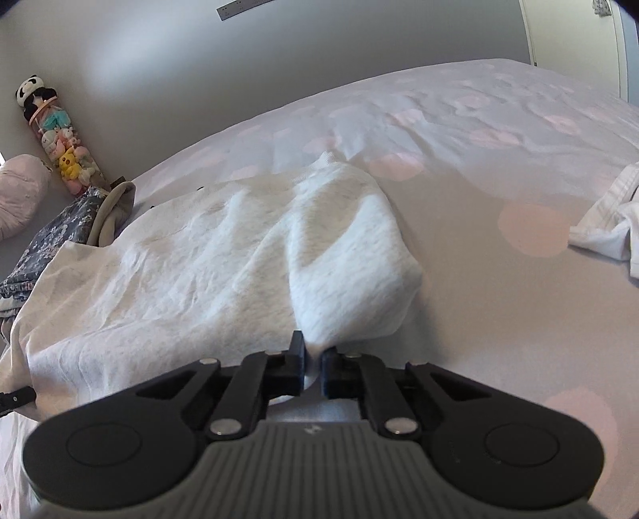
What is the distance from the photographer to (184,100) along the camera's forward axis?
1.40m

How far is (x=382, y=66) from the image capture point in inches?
53.02

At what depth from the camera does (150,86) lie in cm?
130.0

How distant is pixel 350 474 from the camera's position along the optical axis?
42 millimetres

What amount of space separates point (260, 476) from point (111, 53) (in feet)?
6.74

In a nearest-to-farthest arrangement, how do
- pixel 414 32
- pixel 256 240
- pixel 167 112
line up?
pixel 256 240, pixel 414 32, pixel 167 112

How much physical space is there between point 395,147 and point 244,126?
22.57 inches

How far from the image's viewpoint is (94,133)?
1.40 metres

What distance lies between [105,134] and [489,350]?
7.009 feet

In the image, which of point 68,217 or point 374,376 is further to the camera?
point 68,217

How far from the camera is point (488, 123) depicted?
346mm

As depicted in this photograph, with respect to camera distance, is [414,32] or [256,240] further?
[414,32]

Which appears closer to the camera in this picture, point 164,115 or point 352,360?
point 352,360

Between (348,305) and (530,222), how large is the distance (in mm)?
196

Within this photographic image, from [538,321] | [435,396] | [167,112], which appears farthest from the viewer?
[167,112]

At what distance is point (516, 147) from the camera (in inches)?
11.22

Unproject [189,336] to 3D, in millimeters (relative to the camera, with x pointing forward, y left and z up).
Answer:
(156, 73, -41)

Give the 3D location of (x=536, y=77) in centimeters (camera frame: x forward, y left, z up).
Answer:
(48.6, -56.8, 48.5)

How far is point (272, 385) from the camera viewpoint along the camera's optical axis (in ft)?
0.29

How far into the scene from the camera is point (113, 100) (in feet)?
4.24

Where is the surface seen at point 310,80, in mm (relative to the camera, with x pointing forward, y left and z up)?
(1396, 31, 1005)

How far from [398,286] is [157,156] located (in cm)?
192.0

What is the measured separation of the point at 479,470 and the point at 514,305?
6.43 inches
